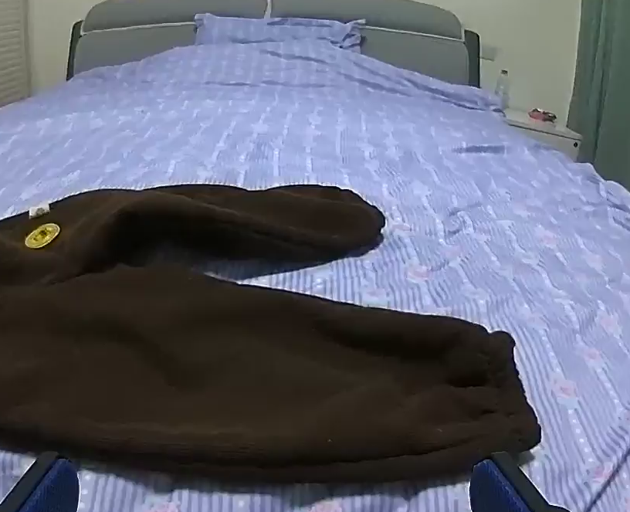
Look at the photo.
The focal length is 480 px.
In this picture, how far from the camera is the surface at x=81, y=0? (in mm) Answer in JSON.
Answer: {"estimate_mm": 2082}
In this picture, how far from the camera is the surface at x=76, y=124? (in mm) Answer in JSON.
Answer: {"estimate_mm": 926}
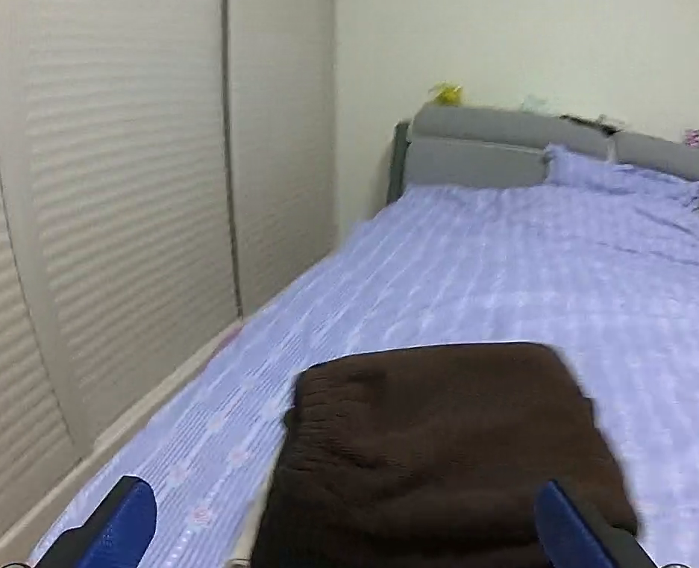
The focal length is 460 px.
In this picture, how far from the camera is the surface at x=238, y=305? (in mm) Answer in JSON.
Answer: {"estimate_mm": 1772}
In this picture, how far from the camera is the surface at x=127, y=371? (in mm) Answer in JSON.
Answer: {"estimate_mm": 1259}
